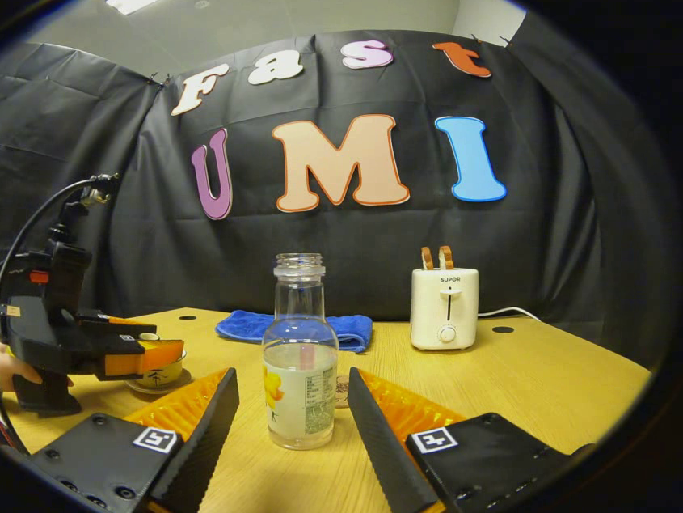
Can you tell how far the spot at pixel (402, 96) is from the camera?
=> 67.5 cm
Tell me if the teacup at (160, 374) is nearer to the camera than 8 cm.
=> no
Checking: how far is the teacup at (160, 374) from the spot at pixel (145, 370)?
=> 2.9 cm
What's the distance to the spot at pixel (509, 291) from the camera position?
=> 61.0 cm
Figure out whether the spot at pixel (145, 370) or the spot at pixel (257, 242) is nearer the camera.
=> the spot at pixel (145, 370)
How much distance separates the camera from the spot at pixel (289, 197)?
=> 71.6 cm
Depth of the spot at pixel (247, 442) from the viewer?
=> 16.8 cm
